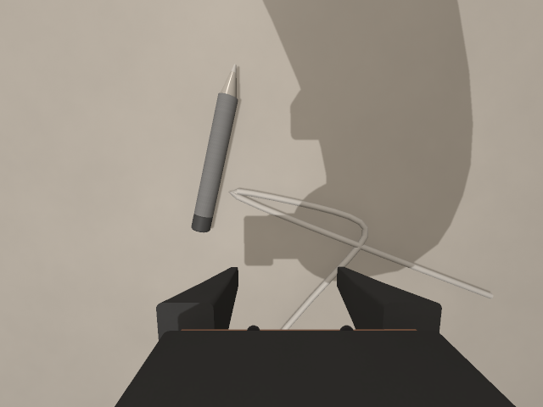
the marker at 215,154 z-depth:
7 inches
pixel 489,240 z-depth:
7 inches
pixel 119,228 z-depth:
8 inches
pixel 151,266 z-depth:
8 inches
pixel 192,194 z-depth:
8 inches
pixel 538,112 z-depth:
7 inches
